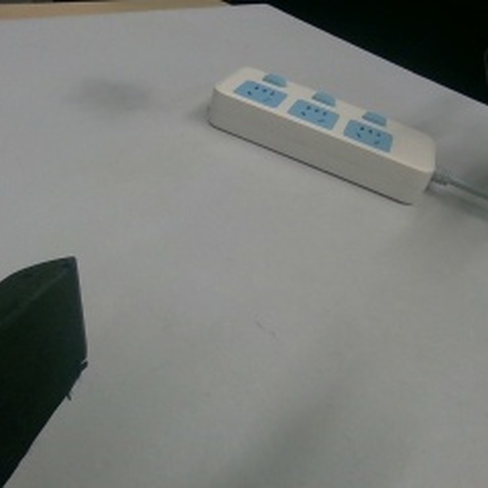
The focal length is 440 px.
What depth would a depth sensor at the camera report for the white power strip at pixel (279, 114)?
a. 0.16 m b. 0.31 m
b
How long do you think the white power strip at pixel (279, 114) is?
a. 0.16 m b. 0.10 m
a
